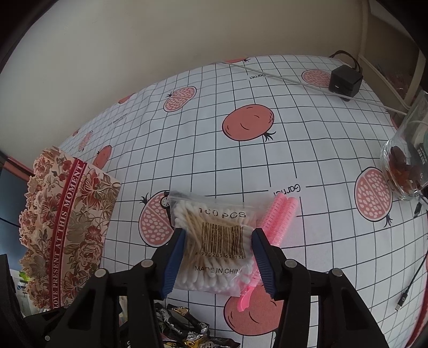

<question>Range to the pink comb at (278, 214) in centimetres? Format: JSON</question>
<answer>{"value_cm": 12.8}</answer>
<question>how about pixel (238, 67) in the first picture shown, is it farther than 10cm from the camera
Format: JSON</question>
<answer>{"value": true}</answer>
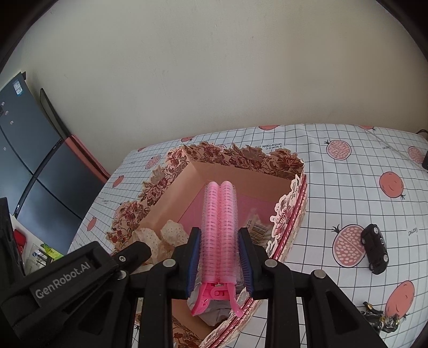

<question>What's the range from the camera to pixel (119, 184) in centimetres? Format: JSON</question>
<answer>{"value_cm": 53.7}</answer>
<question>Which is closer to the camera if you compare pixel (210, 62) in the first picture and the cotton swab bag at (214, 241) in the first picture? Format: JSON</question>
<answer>{"value": "cotton swab bag at (214, 241) in the first picture"}</answer>
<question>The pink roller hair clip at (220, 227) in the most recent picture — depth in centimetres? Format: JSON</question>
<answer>{"value_cm": 11.5}</answer>
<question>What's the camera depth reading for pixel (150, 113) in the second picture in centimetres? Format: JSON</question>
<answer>{"value_cm": 53.7}</answer>
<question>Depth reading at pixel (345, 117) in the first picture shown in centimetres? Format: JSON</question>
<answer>{"value_cm": 16.6}</answer>
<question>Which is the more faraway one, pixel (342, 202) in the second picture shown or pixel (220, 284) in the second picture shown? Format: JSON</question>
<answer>{"value": "pixel (342, 202) in the second picture shown"}</answer>
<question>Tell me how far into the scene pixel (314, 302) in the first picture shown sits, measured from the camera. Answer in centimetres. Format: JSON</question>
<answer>{"value_cm": 10.7}</answer>
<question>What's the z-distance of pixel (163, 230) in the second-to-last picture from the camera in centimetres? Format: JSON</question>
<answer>{"value_cm": 17.3}</answer>
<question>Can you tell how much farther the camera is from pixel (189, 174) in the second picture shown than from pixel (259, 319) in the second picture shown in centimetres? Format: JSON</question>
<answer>{"value_cm": 16.3}</answer>
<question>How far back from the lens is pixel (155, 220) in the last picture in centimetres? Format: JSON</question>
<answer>{"value_cm": 26.7}</answer>
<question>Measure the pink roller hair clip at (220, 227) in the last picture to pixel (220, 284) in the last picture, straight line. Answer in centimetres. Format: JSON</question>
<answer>{"value_cm": 4.1}</answer>
